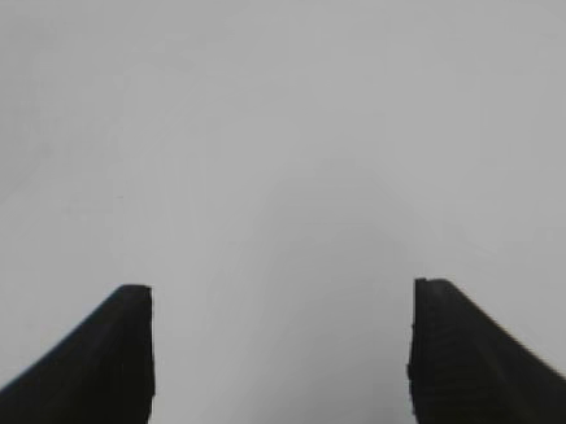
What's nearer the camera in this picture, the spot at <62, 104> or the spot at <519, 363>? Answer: spot at <519, 363>
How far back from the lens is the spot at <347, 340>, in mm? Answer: 363
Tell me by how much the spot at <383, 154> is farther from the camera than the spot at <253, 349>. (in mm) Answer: 81
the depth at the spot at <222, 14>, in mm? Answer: 519
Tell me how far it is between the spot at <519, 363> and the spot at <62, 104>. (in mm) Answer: 432
